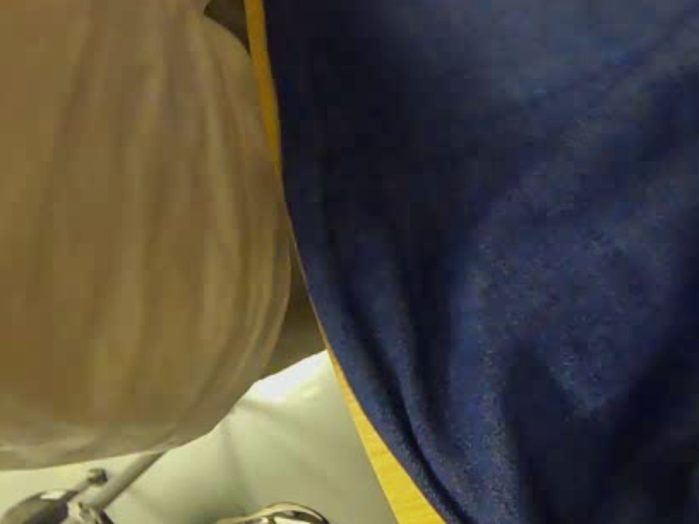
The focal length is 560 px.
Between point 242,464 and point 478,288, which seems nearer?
point 478,288

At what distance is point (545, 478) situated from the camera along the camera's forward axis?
128 mm

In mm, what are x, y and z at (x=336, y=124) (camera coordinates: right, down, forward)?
(-6, -49, 170)

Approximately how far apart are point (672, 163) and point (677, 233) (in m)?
0.023

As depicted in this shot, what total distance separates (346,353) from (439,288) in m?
0.032

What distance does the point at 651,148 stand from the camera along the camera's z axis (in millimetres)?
128

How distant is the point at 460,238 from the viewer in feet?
0.486

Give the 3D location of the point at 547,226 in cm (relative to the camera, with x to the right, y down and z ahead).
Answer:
(5.1, -1.1, 13.8)

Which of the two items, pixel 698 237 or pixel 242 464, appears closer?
pixel 698 237

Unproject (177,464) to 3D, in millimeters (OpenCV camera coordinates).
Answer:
(-468, 531, 1252)

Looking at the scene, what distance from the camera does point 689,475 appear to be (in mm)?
120

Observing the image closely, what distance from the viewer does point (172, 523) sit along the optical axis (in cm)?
127.6

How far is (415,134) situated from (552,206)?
48mm

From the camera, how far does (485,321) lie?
0.459 ft

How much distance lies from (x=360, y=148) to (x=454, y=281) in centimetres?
5.5

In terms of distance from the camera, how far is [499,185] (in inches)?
5.72

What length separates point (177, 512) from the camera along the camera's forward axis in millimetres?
1265

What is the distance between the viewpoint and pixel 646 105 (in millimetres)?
128

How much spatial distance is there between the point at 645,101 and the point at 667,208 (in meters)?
0.035

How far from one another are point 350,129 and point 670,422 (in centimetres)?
13.7

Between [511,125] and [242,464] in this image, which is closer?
[511,125]
